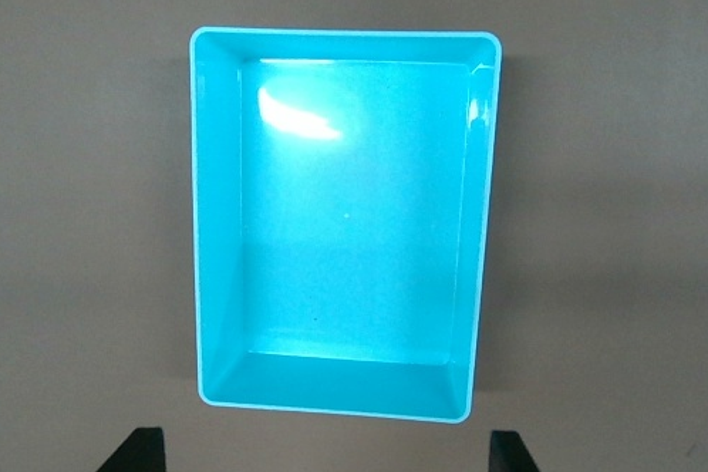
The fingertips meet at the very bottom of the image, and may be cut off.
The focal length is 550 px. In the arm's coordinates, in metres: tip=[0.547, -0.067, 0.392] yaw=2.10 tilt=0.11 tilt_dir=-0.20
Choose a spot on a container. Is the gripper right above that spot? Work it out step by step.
Container: pixel (343, 144)
Spot straight below the gripper: (380, 247)
Error right in the image ~ -0.035 m
Error up in the image ~ 0.103 m
Image right, in the arm's axes = (cos(yaw), sin(yaw)) = (cos(2.10), sin(2.10)) = (-0.505, 0.863)
Image up, in the arm's axes = (-sin(yaw), cos(yaw)) = (-0.863, -0.505)
Move = error right * image right + error up * image up = -0.035 * (-0.505, 0.863) + 0.103 * (-0.863, -0.505) = (-0.071, -0.082) m
Target = tip + move = (0.547, -0.067) + (-0.071, -0.082) = (0.476, -0.149) m
Distance to move = sqrt((-0.071)**2 + (-0.082)**2) = 0.108 m
Lined up (within 0.02 m)? 0.108 >= 0.02, so no
